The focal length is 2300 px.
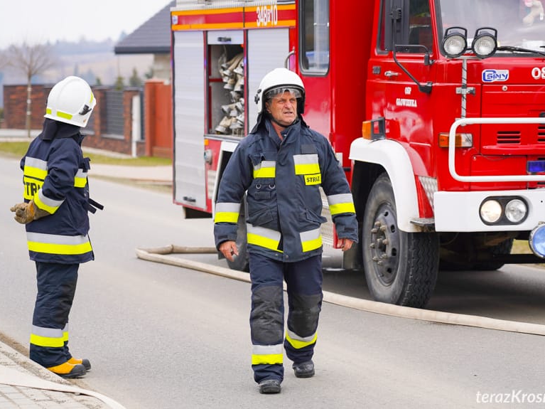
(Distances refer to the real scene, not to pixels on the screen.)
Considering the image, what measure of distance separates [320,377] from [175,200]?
12925 mm

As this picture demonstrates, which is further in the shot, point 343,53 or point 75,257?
point 343,53

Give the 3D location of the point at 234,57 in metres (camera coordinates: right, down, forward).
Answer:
(-0.40, -1.55, 24.20)

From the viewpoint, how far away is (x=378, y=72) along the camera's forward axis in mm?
18842

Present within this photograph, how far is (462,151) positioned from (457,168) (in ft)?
0.43

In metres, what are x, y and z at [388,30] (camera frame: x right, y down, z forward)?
(0.93, -1.40, 18.55)

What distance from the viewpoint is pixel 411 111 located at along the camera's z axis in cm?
1769

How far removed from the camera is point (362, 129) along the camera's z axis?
63.2 feet

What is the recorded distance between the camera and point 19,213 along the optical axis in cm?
1385

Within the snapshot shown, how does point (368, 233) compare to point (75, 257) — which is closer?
point (75, 257)

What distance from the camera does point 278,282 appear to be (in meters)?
13.5

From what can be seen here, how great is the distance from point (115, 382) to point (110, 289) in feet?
23.5

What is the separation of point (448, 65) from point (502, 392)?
165 inches

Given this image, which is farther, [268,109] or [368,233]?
[368,233]

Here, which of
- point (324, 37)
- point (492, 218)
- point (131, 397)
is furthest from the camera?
point (324, 37)

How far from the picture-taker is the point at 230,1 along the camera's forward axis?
77.6ft

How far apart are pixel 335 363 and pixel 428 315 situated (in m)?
2.64

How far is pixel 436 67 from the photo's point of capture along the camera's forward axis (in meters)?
17.0

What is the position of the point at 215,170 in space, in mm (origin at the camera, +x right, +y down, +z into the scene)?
(-602, -361, 24329)

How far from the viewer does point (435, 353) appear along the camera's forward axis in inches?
600

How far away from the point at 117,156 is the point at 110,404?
55622mm

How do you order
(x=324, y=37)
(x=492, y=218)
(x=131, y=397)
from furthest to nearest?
(x=324, y=37) > (x=492, y=218) > (x=131, y=397)

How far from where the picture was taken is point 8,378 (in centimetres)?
1300
